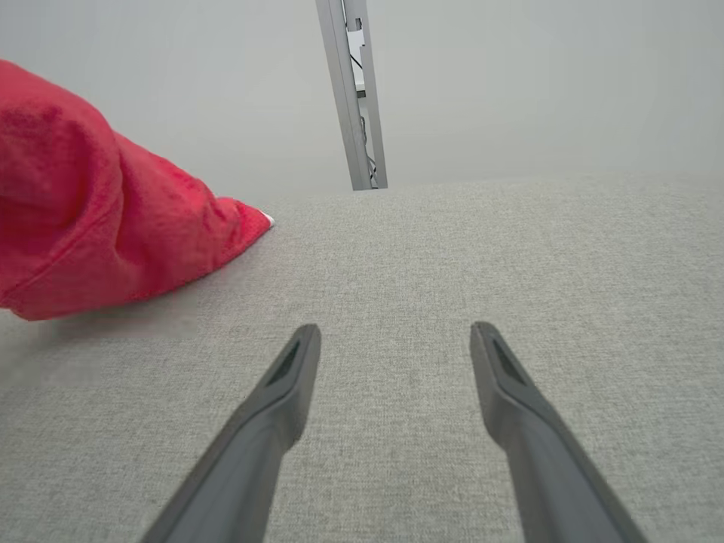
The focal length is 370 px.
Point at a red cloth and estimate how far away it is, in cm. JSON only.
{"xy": [76, 227], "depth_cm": 18.3}
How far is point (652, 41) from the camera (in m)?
0.510
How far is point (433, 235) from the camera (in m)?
0.285
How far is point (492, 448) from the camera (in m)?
0.151
